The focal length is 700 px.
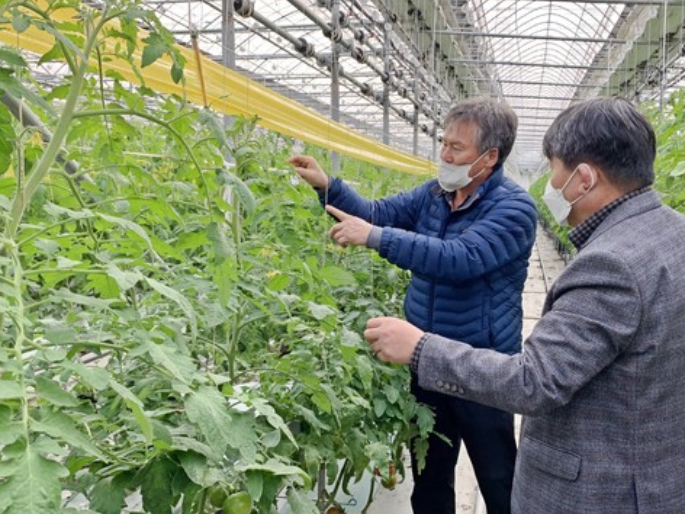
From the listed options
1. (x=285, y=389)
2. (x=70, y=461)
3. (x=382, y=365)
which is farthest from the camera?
(x=382, y=365)

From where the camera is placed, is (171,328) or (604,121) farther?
(604,121)

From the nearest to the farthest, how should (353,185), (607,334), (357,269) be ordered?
(607,334) → (357,269) → (353,185)

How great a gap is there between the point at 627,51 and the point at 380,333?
1164 centimetres

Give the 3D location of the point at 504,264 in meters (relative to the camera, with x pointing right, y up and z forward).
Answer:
(0.50, -0.02, 2.13)

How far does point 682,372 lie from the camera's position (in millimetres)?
1317

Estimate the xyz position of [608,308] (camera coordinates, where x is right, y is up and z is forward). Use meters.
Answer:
(0.48, -0.09, 1.24)

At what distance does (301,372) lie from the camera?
55.8 inches

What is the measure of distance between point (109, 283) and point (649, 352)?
37.4 inches

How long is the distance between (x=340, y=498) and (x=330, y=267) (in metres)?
1.32

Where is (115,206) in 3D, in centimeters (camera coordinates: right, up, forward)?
(-48, 11, 152)

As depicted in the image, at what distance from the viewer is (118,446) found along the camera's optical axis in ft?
3.64

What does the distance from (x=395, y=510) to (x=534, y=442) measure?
1847 mm

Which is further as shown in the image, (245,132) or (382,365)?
(382,365)

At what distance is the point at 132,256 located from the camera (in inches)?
52.6

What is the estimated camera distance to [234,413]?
914 mm

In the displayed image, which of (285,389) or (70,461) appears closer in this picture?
(70,461)

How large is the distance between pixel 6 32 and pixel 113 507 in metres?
0.91

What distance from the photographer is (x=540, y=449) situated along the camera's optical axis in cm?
142

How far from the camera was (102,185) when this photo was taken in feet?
7.59

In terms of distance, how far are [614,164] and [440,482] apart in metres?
1.39

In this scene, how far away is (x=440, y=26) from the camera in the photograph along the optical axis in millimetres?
9848

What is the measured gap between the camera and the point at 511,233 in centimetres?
209
